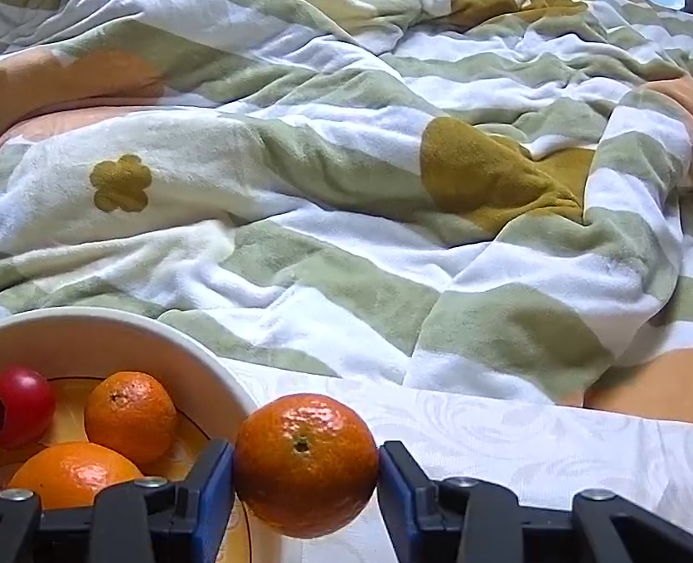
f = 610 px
[request] Which object has the greater depth, pixel 651,371 or pixel 457,31?
[reply] Pixel 457,31.
[request] What is the true 3D distance from pixel 234,188 to pixel 446,298?
[reply] 23.0 cm.
[request] What's the camera's distance to pixel 446,298?
[reply] 47.3 cm.
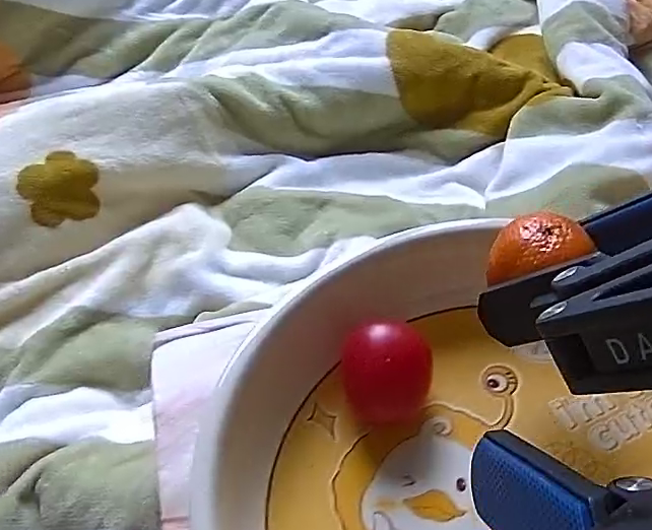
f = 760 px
[request] Which object has the greater depth, pixel 595,92 or pixel 43,466?
[reply] Pixel 595,92.
[request] What is the true 3D distance from pixel 264,77 to pixel 35,421?
[reply] 34.1 cm.
[request] What's the camera's distance to pixel 264,77?
[reply] 62.2 cm.
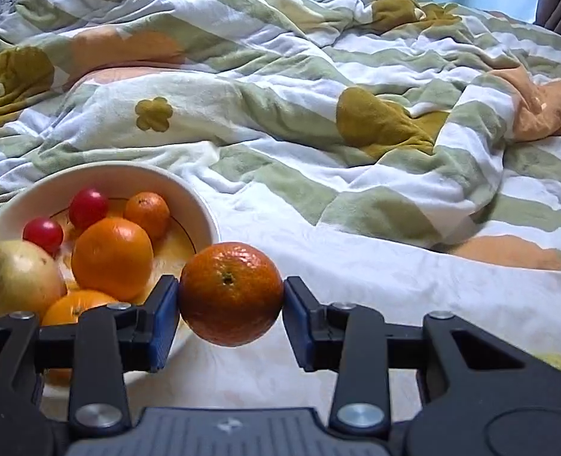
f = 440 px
[request] Which object has the greater depth, pixel 342,243 or pixel 484,316?
[reply] Pixel 342,243.
[request] What is the true 3D distance from pixel 484,316 to pixel 51,187?
[reply] 34.1 cm.
[request] What's the camera's distance to pixel 51,187?
[reply] 32.4 cm.
